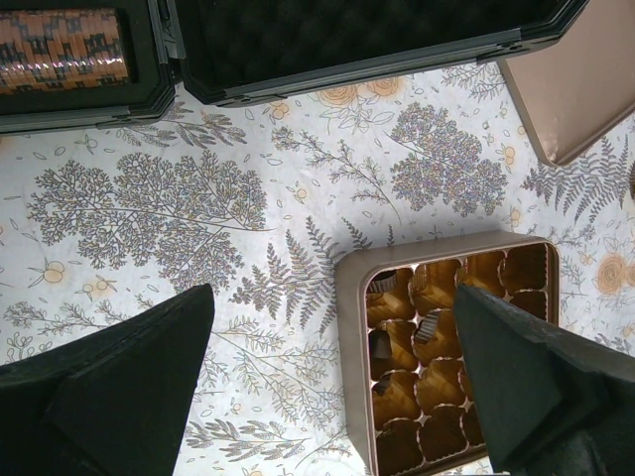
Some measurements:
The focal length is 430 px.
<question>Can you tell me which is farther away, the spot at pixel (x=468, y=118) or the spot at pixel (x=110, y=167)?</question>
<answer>I'd go with the spot at pixel (x=468, y=118).</answer>
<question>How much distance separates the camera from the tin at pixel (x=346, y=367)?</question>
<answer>Its depth is about 0.353 meters.</answer>
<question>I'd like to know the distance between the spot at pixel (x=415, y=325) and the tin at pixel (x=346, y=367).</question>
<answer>~0.067 meters</answer>
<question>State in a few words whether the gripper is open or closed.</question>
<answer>Open</answer>
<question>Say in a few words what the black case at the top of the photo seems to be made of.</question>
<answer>Hard black plastic</answer>
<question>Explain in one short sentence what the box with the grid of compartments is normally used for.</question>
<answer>It is used to hold small items in separate compartments.</answer>
